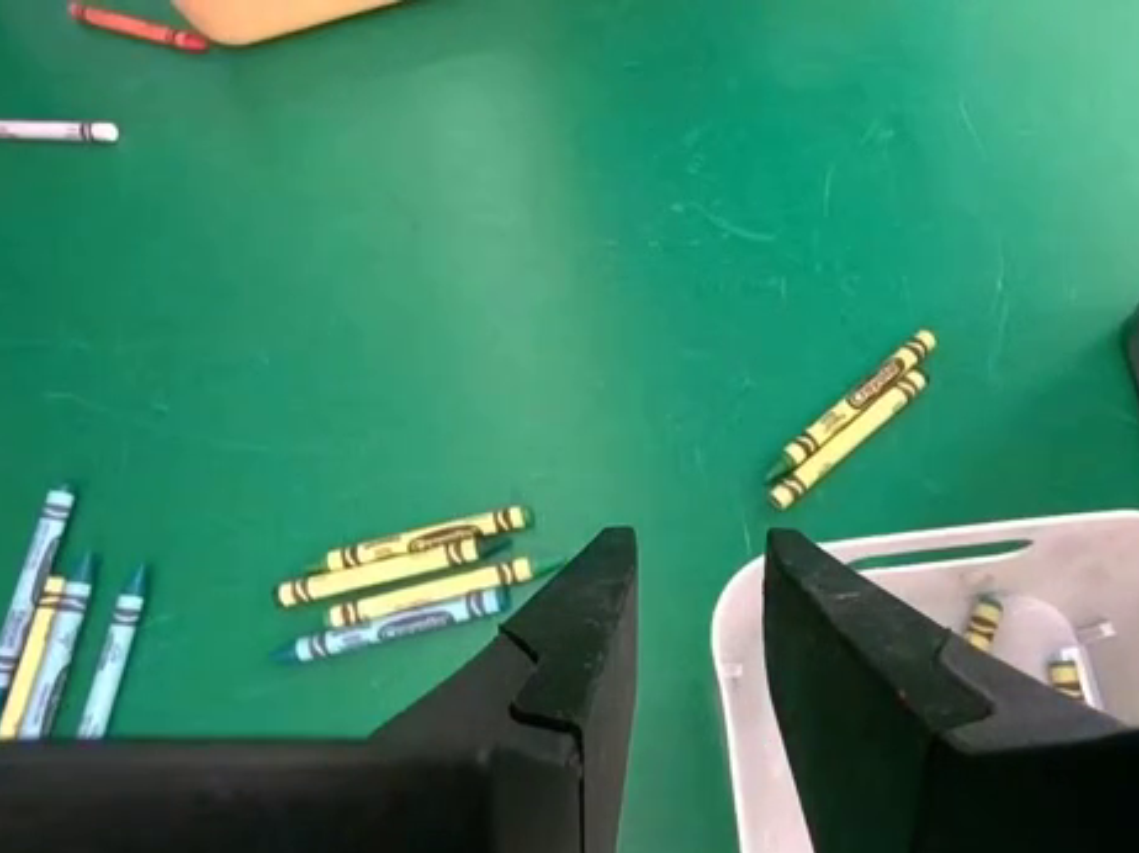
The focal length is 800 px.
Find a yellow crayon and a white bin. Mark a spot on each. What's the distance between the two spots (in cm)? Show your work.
Yellow crayon: at (795, 484), depth ≈ 30.0 cm
White bin: at (1122, 568), depth ≈ 23.2 cm
Gap in the image plane ≈ 8.5 cm
Depth gap = 30.0 - 23.2 = 6.8 cm
Total distance = sqrt(gap in the image plane^2 + depth gap^2) = sqrt(8.5^2 + 6.8^2) = 10.9 cm
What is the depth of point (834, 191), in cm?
35.5
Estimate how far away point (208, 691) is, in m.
0.297
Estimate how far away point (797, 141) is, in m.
0.368
